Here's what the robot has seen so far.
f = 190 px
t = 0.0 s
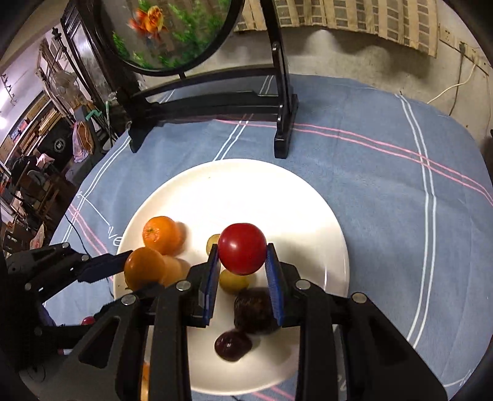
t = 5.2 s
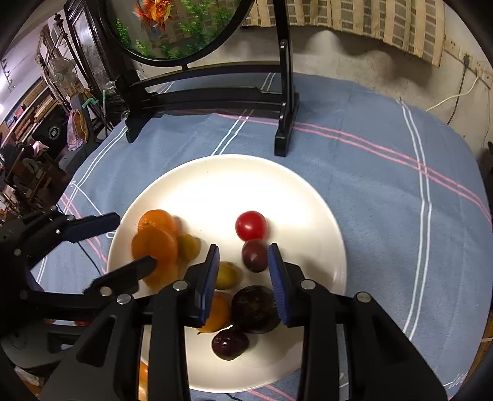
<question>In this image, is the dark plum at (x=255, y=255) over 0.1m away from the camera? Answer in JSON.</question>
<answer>{"result": true}</answer>
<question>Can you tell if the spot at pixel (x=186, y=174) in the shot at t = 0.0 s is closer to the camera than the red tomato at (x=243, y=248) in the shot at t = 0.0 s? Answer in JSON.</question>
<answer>{"result": false}</answer>
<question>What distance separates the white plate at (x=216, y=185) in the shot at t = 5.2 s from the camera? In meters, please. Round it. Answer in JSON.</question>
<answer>{"result_m": 0.23}</answer>
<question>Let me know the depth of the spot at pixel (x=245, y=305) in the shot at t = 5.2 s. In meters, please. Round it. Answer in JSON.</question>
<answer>{"result_m": 0.14}</answer>
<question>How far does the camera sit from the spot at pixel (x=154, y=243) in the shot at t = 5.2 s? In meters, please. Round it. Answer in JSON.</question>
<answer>{"result_m": 0.15}</answer>
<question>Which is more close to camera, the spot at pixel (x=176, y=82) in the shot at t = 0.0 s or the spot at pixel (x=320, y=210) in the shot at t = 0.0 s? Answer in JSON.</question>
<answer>{"result": "spot at pixel (x=320, y=210) in the shot at t = 0.0 s"}</answer>
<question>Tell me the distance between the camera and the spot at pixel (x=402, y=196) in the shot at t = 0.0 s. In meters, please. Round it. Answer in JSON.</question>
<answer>{"result_m": 0.17}</answer>
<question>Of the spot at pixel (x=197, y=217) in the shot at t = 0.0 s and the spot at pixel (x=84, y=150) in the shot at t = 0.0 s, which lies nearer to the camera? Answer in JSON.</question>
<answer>{"result": "spot at pixel (x=197, y=217) in the shot at t = 0.0 s"}</answer>
